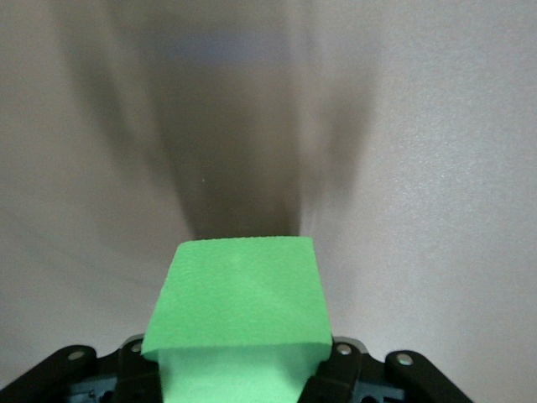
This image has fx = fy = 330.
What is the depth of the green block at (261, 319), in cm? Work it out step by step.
Physical size ≈ 6.0 cm
Endpoints: (150, 319), (328, 319)
Size in pixels = 328 − 150 = 178 px
Distance from the camera = focal length × physical size / size in pixels = 330 × 6.0 / 178 = 11.1 cm
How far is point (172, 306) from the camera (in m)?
0.11
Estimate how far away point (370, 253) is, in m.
0.18
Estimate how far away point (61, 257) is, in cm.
23.5
